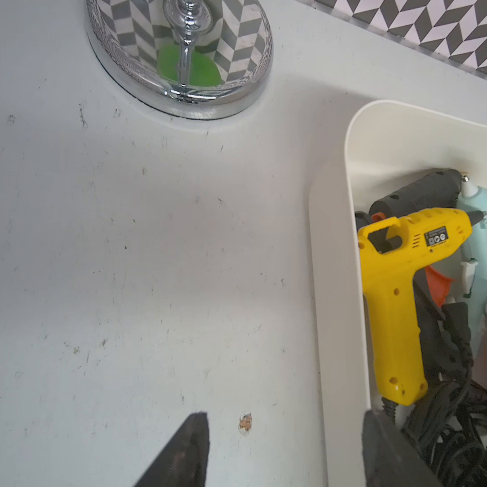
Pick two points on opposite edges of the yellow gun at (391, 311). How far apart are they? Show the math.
Real size ≈ 11.8 cm
Opposite edges: (373, 368), (426, 209)
Size in the image = √((426 − 373)² + (368 − 209)²) = 168 px
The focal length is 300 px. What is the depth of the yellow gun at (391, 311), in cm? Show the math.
Depth = focal length × real size / size in the image = 300 × 11.8 / 168 = 21.1 cm
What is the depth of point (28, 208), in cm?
19.5
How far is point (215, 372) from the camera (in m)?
0.204
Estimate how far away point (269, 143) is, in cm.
27.0
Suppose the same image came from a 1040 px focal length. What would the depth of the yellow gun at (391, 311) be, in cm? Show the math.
Depth = focal length × real size / size in the image = 1040 × 11.8 / 168 = 73.0 cm
